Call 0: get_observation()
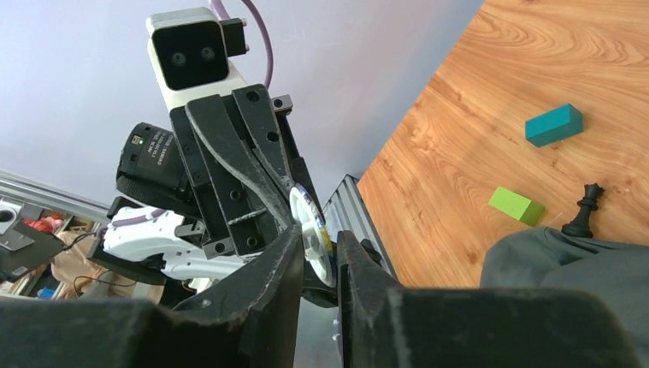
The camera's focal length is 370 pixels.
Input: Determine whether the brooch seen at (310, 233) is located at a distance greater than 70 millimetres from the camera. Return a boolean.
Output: true
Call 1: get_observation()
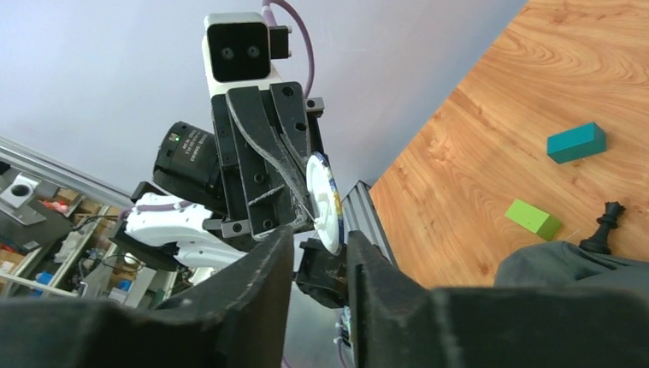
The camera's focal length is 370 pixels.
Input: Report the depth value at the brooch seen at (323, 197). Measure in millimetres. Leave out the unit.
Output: 168
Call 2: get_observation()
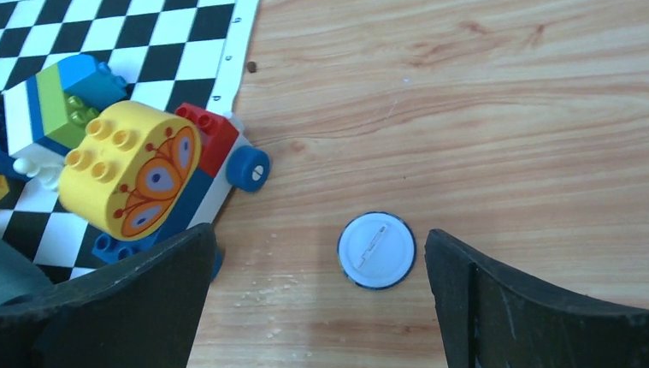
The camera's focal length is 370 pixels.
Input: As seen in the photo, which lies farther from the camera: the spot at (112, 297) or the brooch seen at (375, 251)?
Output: brooch seen at (375, 251)
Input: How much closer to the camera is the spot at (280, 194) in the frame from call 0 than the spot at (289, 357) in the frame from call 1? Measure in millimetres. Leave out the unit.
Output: 533
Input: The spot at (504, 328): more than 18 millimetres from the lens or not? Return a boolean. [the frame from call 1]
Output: true
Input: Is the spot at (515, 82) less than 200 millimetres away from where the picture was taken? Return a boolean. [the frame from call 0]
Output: false
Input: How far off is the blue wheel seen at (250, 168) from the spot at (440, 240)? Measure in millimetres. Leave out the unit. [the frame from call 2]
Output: 126
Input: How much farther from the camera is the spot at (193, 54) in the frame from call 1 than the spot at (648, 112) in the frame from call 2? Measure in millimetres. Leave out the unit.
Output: 458
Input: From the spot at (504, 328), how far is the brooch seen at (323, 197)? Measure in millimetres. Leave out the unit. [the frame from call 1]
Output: 137
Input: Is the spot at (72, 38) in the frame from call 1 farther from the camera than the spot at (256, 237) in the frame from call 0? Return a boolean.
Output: true
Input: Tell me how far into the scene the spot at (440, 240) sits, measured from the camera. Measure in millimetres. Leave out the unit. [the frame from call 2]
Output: 126
